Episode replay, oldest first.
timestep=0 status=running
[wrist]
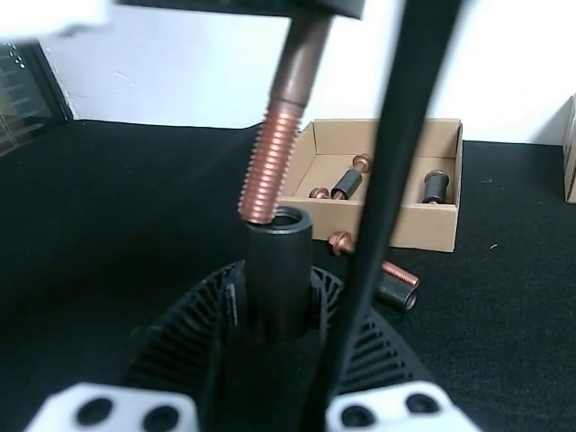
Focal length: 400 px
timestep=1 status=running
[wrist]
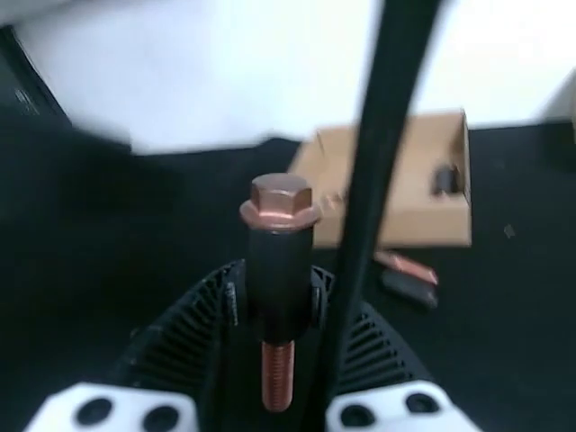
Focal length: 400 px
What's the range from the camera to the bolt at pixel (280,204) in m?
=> 0.105
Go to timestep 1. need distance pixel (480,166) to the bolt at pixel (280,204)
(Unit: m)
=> 0.306
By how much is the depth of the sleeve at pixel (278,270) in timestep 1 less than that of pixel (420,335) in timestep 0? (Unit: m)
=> 0.131
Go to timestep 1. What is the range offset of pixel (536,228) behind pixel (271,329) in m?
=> 0.169
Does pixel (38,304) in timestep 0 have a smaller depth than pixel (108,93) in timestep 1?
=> Yes.
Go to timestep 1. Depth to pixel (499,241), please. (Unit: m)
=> 0.289
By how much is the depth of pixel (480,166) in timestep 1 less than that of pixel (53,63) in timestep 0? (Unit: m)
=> 0.239
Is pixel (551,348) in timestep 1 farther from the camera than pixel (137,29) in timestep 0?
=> No.
